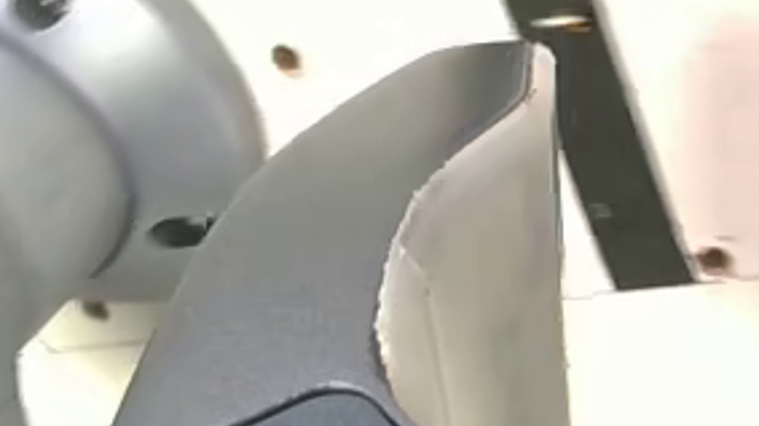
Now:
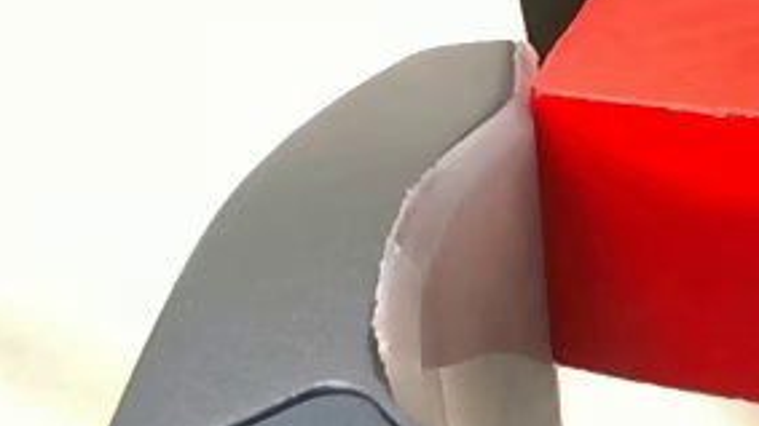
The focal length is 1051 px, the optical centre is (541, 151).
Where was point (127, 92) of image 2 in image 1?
out of view
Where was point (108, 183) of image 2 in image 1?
out of view
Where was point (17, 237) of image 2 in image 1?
out of view
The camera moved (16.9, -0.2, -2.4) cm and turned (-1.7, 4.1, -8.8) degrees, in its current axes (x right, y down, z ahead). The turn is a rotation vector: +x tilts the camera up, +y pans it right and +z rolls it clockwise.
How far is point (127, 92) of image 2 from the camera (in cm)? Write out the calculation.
Same point in image 1: out of view, so can't triangulate
Estimated depth ≈ 21.7 cm
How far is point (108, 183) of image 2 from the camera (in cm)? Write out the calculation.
Same point in image 1: out of view, so can't triangulate
Estimated depth ≈ 23.2 cm
